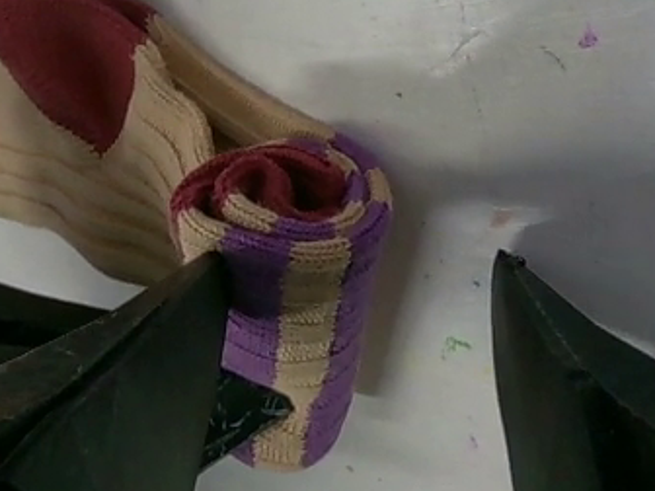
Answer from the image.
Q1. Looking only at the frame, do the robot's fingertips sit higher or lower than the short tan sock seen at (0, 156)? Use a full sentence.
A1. In the frame, the robot's fingertips appear lower than the short tan sock seen at (0, 156).

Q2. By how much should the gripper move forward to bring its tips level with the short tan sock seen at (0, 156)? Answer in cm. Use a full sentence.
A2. The short tan sock seen at (0, 156) lies ahead of the gripper tips, along the gripper axis, by 6.4 centimeters.

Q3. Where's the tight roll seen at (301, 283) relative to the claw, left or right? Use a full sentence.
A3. To line up with the tight roll seen at (301, 283), the gripper must shift left.

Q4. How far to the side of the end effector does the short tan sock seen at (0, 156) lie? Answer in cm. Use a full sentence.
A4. The off-center distance of the short tan sock seen at (0, 156) from the gripper centerline is 10.5 centimeters left.

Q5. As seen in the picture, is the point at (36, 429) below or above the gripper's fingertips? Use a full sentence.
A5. The point at (36, 429) appears below the gripper's fingertips in the picture.

